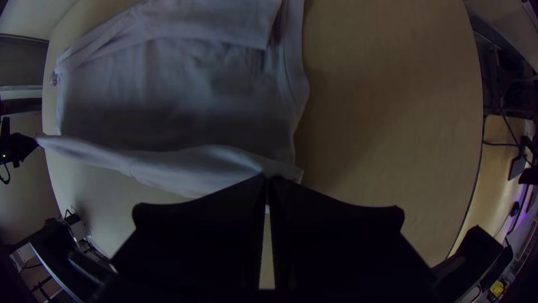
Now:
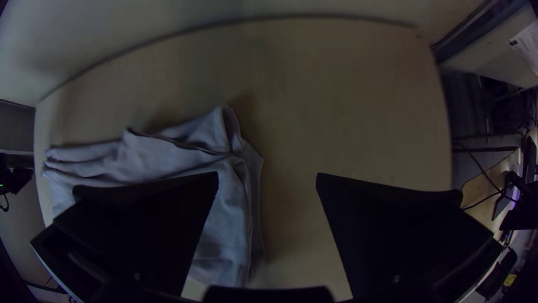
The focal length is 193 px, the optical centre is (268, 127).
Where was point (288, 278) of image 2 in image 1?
[336, 132]
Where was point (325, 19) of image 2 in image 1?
out of view
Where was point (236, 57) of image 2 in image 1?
out of view
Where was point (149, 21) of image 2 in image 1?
out of view
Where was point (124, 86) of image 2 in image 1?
out of view
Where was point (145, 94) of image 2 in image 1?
out of view
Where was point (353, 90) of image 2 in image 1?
out of view
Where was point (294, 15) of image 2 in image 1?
out of view
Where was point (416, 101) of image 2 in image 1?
out of view
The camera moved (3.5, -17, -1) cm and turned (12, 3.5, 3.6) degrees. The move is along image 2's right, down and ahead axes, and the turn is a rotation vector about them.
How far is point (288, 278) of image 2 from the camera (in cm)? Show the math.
Same point in image 1: (336, 132)
Lens distortion: too large to triangulate
Depth by eye ≈ 20.9 cm
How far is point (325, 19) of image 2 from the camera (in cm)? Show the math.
Same point in image 1: out of view, so can't triangulate
Depth by eye ≈ 24.9 cm
